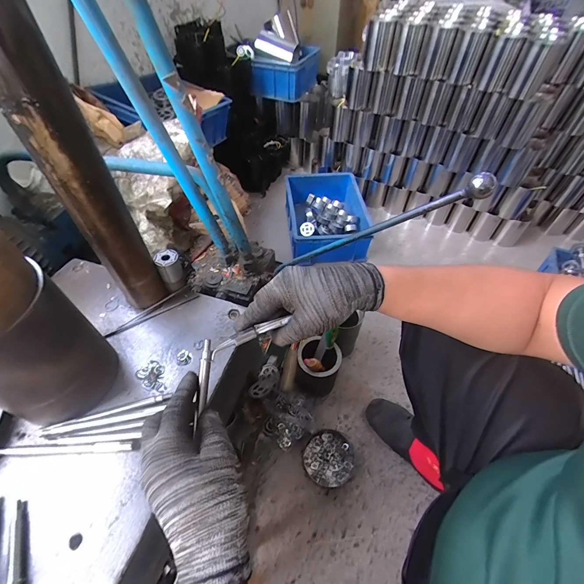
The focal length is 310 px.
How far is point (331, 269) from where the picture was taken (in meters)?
0.364

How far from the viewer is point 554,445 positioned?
405 mm

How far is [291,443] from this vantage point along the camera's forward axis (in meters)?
0.778

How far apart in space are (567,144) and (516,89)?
1.075 feet

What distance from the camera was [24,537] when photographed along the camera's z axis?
1.107ft

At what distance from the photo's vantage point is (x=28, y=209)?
0.682 m

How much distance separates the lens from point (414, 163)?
4.053 feet

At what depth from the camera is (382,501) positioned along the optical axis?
2.393 feet

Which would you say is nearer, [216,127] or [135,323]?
[135,323]

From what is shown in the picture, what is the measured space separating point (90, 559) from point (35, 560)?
58mm

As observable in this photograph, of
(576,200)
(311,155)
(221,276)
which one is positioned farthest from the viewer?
(311,155)

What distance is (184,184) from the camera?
547 mm

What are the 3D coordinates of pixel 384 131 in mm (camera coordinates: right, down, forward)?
(368, -643, 1249)

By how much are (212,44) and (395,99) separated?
725 millimetres

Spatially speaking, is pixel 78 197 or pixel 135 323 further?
pixel 135 323

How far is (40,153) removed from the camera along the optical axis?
0.316 meters

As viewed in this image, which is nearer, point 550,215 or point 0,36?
point 0,36

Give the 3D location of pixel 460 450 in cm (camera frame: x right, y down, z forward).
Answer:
(24.6, 23.2, 45.7)

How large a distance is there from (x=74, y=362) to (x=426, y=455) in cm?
69.5

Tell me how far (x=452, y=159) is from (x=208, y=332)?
3.659 ft

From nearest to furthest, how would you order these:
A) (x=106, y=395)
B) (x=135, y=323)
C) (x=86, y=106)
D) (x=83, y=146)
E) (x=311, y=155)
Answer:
(x=83, y=146) → (x=106, y=395) → (x=135, y=323) → (x=86, y=106) → (x=311, y=155)

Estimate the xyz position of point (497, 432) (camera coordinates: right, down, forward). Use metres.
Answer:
(0.282, 0.193, 0.429)

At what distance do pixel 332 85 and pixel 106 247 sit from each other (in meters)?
1.604
